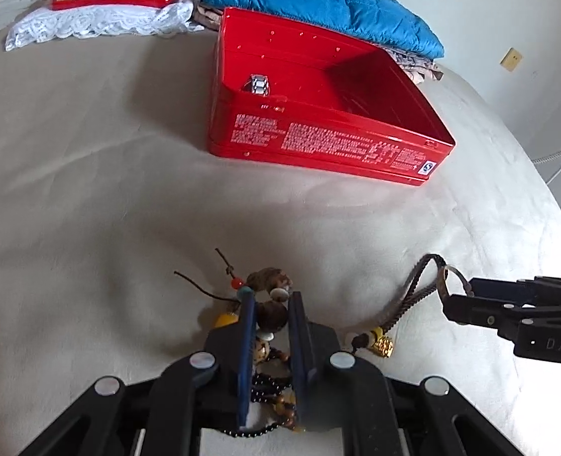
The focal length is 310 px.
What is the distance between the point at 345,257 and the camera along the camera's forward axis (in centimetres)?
23.7

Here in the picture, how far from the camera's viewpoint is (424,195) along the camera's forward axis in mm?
321

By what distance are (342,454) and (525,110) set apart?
153.8cm

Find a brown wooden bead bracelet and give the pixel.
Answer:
[272,295]

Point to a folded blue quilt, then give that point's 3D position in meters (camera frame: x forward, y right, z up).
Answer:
[320,3], at (0.408, 0.068, 0.367)

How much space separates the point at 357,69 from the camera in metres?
0.428

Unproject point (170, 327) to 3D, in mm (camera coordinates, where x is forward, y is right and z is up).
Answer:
(168, -65, -59)

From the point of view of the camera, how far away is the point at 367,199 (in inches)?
11.19

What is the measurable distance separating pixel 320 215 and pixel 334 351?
0.587 feet

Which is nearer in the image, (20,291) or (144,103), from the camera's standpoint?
(20,291)

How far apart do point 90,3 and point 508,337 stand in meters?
0.655

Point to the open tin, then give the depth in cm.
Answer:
(320, 139), 25.5 cm

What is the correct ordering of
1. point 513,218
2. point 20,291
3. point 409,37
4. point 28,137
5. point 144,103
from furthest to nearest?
point 409,37 → point 513,218 → point 144,103 → point 28,137 → point 20,291

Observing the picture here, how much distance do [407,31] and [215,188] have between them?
19.18 inches

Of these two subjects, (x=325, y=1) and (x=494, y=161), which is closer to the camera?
(x=325, y=1)

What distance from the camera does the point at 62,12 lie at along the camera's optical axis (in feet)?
0.969

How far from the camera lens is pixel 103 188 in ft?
0.667

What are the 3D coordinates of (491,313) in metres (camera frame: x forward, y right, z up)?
(0.149, 0.127, -0.051)

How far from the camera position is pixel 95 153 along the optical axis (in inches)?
8.60

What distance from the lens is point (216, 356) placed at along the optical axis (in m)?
0.078
